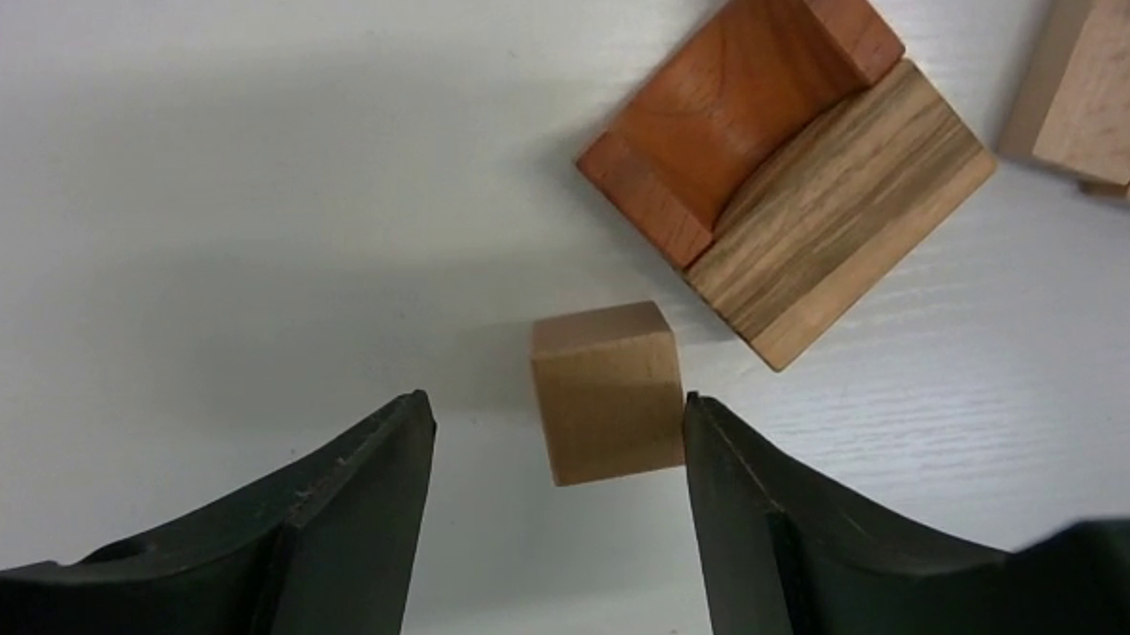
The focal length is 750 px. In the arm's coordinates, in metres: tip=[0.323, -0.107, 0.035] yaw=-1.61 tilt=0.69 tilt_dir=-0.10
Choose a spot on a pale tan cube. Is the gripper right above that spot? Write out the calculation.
Pale tan cube: at (607, 392)
Spot straight below the gripper: (553, 405)
Offset right in the picture: about 0.012 m
Offset up in the picture: about 0.002 m
Picture right, in the arm's axes = (cos(yaw), sin(yaw)) = (cos(-1.61), sin(-1.61)) = (-0.039, -0.999)
Picture up, in the arm's axes = (-sin(yaw), cos(yaw)) = (0.999, -0.039)
Move = offset right * picture right + offset up * picture up = 0.012 * (-0.039, -0.999) + 0.002 * (0.999, -0.039) = (0.002, -0.012) m
Target = tip + move = (0.323, -0.107) + (0.002, -0.012) = (0.325, -0.119) m
Distance to move = sqrt(0.002^2 + (-0.012)^2) = 0.012 m
Lined up (within 0.02 m)? 0.012 < 0.02, so yes
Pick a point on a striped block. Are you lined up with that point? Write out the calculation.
Striped block: at (847, 215)
Spot straight below the gripper: (553, 405)
Offset right in the picture: about 0.059 m
Offset up in the picture: about 0.038 m
Picture right, in the arm's axes = (cos(yaw), sin(yaw)) = (cos(-1.61), sin(-1.61)) = (-0.039, -0.999)
Picture up, in the arm's axes = (-sin(yaw), cos(yaw)) = (0.999, -0.039)
Move = offset right * picture right + offset up * picture up = 0.059 * (-0.039, -0.999) + 0.038 * (0.999, -0.039) = (0.036, -0.060) m
Target = tip + move = (0.323, -0.107) + (0.036, -0.060) = (0.359, -0.167) m
Distance to move = sqrt(0.036^2 + (-0.060)^2) = 0.070 m
Lined up (within 0.02 m)? 0.070 >= 0.02, so no
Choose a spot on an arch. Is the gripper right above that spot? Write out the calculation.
Arch: at (744, 101)
Spot straight below the gripper: (553, 405)
Offset right in the picture: about 0.042 m
Offset up in the picture: about 0.062 m
Picture right, in the arm's axes = (cos(yaw), sin(yaw)) = (cos(-1.61), sin(-1.61)) = (-0.039, -0.999)
Picture up, in the arm's axes = (-sin(yaw), cos(yaw)) = (0.999, -0.039)
Move = offset right * picture right + offset up * picture up = 0.042 * (-0.039, -0.999) + 0.062 * (0.999, -0.039) = (0.060, -0.044) m
Target = tip + move = (0.323, -0.107) + (0.060, -0.044) = (0.383, -0.151) m
Distance to move = sqrt(0.060^2 + (-0.044)^2) = 0.074 m
Lined up (within 0.02 m)? 0.074 >= 0.02, so no
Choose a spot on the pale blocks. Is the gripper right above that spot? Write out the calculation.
Pale blocks: at (1113, 52)
Spot straight below the gripper: (553, 405)
Offset right in the picture: about 0.119 m
Offset up in the picture: about 0.072 m
Picture right, in the arm's axes = (cos(yaw), sin(yaw)) = (cos(-1.61), sin(-1.61)) = (-0.039, -0.999)
Picture up, in the arm's axes = (-sin(yaw), cos(yaw)) = (0.999, -0.039)
Move = offset right * picture right + offset up * picture up = 0.119 * (-0.039, -0.999) + 0.072 * (0.999, -0.039) = (0.067, -0.122) m
Target = tip + move = (0.323, -0.107) + (0.067, -0.122) = (0.390, -0.229) m
Distance to move = sqrt(0.067^2 + (-0.122)^2) = 0.139 m
Lined up (within 0.02 m)? 0.139 >= 0.02, so no
